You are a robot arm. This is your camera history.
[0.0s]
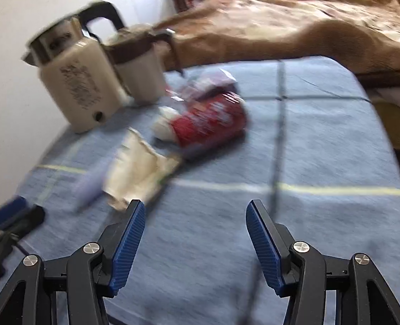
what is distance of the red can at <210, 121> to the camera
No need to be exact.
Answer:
Depth: 22 centimetres.
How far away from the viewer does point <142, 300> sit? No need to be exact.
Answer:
The camera is 15 centimetres from point <142, 300>.
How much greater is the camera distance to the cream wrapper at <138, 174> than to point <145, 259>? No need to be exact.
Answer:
4 centimetres, approximately.
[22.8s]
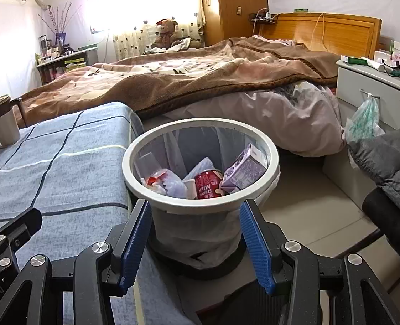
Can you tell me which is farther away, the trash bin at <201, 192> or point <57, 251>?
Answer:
Probably the trash bin at <201, 192>.
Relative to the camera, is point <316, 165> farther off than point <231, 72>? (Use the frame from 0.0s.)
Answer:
No
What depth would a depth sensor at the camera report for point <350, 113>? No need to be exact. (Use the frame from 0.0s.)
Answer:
23 centimetres.
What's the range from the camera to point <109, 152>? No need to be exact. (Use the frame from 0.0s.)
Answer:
Point <109, 152> sits about 30 centimetres away.
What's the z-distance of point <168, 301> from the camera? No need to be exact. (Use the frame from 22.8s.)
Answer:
Around 23 centimetres.
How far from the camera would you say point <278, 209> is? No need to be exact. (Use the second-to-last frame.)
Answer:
It's about 18 centimetres away.
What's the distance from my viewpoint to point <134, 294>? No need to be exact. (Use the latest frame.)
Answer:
That's 17 centimetres.
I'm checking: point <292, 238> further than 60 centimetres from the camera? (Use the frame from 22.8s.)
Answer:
Yes
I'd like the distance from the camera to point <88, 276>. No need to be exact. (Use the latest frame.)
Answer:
It's roughly 6 centimetres from the lens.
